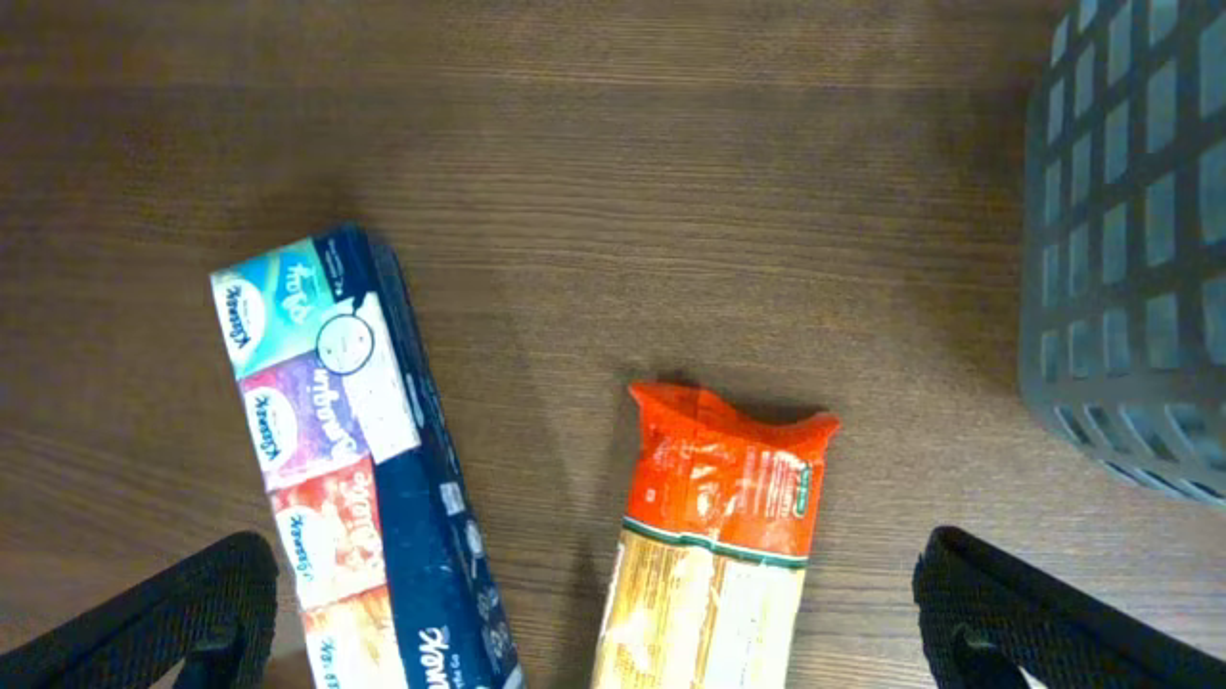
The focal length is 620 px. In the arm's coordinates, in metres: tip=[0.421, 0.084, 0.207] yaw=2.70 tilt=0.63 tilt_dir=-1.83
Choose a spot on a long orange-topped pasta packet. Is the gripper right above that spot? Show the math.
Long orange-topped pasta packet: at (725, 488)
Where the gripper would land: (665, 487)
Error right in the picture ~ 0.025 m
Error up in the picture ~ 0.000 m
Picture right, in the arm's axes = (cos(yaw), sin(yaw)) = (cos(2.70), sin(2.70)) = (-0.904, 0.427)
Picture up, in the arm's axes = (-sin(yaw), cos(yaw)) = (-0.427, -0.904)
Move = error right * picture right + error up * picture up = 0.025 * (-0.904, 0.427) + 0.000 * (-0.427, -0.904) = (-0.023, 0.011) m
New position = tip + move = (0.421, 0.084) + (-0.023, 0.011) = (0.398, 0.095) m
Distance to move = sqrt((-0.023)**2 + 0.011**2) = 0.025 m
Lined up (within 0.02 m)? 0.025 >= 0.02, so no
